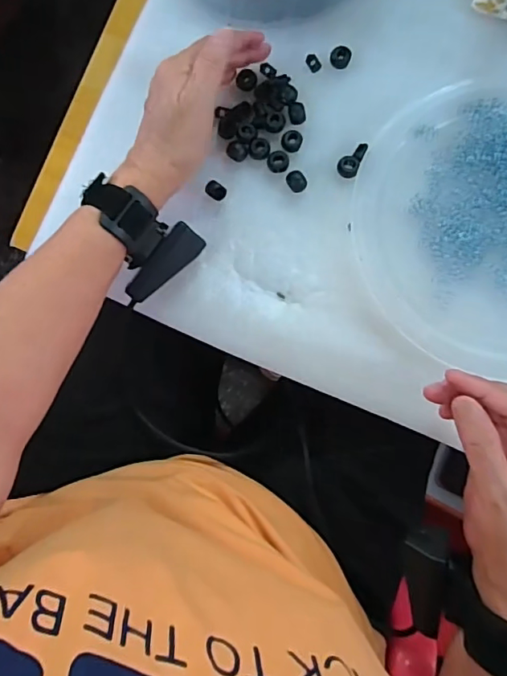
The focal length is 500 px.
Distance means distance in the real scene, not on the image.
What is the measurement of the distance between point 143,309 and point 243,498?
0.174 m

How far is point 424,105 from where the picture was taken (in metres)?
0.403

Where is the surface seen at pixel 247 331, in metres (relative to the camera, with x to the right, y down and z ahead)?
(-0.005, -0.007, 0.424)

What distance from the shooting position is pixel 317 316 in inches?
16.67

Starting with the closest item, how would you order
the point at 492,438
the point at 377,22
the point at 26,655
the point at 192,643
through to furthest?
the point at 26,655, the point at 192,643, the point at 492,438, the point at 377,22

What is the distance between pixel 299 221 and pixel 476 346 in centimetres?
17.3

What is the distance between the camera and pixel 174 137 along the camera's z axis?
0.342m

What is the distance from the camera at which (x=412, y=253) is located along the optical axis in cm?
41.0

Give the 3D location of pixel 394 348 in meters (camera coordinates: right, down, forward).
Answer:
(0.114, 0.006, 0.415)

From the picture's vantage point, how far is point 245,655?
0.856 ft

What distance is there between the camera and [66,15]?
93.8cm

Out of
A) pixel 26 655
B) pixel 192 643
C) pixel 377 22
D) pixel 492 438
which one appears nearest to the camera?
pixel 26 655

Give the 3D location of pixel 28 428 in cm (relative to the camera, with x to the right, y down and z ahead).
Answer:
(-14.5, 5.7, 32.6)

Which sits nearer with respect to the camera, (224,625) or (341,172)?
(224,625)

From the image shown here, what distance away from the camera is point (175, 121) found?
1.105ft

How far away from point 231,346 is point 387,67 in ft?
0.887

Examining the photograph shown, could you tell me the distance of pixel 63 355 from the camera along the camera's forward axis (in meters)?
0.337

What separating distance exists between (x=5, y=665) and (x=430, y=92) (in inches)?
17.87

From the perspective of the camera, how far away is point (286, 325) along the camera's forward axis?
42.5 cm

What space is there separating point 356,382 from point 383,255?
0.347 ft

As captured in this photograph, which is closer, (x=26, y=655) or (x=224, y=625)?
(x=26, y=655)

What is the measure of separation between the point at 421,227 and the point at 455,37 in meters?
0.165

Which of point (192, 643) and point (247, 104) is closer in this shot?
point (192, 643)
